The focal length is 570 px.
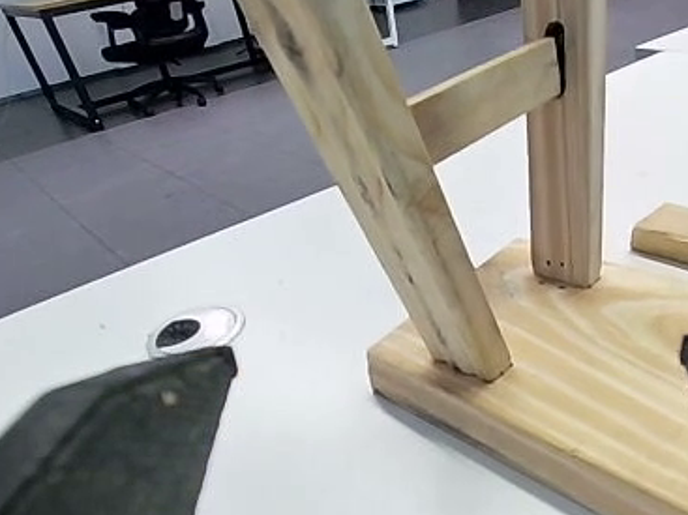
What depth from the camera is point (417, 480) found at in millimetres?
238

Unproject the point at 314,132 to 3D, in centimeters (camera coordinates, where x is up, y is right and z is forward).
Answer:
(4.3, -1.0, 21.0)

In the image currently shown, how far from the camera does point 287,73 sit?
0.649 ft

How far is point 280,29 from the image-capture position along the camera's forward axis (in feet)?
0.606

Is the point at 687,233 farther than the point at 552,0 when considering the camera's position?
Yes

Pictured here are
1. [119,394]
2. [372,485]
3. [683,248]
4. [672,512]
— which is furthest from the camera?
[683,248]

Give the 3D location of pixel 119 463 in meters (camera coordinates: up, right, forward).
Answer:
(-0.024, -0.026, 0.067)

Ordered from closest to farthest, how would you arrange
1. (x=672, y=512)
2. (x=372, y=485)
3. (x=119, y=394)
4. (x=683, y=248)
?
(x=119, y=394)
(x=672, y=512)
(x=372, y=485)
(x=683, y=248)

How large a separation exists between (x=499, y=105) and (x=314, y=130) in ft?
0.254

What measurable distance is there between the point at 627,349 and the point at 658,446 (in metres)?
0.060

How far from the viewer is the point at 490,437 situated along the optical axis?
23.2cm

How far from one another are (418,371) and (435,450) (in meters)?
0.038

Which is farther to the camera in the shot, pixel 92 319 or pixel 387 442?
pixel 92 319

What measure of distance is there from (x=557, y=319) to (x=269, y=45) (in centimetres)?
18.0

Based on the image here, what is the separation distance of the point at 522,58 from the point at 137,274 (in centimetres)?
32.2

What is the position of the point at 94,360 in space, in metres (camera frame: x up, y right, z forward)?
(-0.064, -0.151, 0.363)

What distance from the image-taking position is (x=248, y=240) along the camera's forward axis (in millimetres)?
467

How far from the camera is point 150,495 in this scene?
72 mm

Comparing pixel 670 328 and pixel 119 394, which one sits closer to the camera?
pixel 119 394

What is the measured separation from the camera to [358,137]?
0.190m

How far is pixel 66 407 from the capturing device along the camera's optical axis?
66 mm

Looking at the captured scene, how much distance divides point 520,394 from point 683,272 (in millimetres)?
176

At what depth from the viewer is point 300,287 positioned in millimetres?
399
